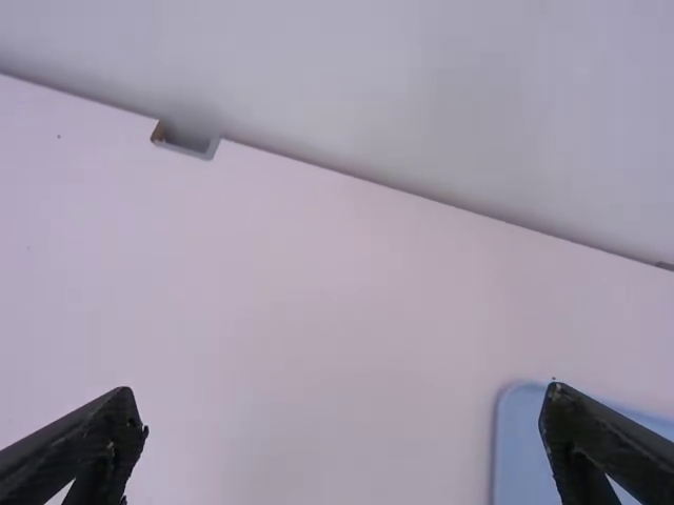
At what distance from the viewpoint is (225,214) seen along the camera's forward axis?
0.398m

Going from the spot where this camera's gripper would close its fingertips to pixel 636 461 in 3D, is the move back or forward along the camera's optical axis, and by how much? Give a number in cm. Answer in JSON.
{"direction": "back", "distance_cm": 3.0}

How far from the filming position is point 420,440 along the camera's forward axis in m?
0.344

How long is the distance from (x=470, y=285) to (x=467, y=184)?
0.376 feet

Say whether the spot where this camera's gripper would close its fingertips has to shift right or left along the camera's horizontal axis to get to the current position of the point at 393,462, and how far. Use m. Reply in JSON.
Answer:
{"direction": "right", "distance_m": 0.044}

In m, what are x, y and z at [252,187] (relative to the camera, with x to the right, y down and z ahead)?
(-0.087, -0.070, 0.418)

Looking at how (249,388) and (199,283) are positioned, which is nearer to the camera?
(249,388)

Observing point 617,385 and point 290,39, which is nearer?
point 290,39

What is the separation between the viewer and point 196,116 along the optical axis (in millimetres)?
445

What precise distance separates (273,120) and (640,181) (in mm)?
370

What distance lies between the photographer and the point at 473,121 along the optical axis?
0.378m

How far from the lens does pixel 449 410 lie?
0.359m

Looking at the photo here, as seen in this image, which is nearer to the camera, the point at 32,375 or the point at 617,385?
the point at 32,375

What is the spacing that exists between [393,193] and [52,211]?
1.074 ft

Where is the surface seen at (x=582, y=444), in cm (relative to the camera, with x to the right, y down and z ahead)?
(4.7, 3.6, 7.9)

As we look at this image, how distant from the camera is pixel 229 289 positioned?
14.45 inches

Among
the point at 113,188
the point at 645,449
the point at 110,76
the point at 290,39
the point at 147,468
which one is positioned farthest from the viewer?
the point at 110,76

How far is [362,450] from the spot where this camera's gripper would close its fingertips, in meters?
0.267

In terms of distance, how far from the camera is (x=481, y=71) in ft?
1.090

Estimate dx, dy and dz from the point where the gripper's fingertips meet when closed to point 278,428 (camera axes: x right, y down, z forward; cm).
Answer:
(-4.8, 10.1, 23.2)

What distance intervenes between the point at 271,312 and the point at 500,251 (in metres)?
0.253

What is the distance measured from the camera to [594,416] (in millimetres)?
75

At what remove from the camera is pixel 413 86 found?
0.360 meters

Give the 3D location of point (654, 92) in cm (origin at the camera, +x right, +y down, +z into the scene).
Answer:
(24.5, -12.8, 31.7)

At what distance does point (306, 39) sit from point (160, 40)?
0.463 feet

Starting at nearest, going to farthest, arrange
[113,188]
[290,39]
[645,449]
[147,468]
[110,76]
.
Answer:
[645,449] < [147,468] < [290,39] < [113,188] < [110,76]

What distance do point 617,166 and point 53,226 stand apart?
1.705 ft
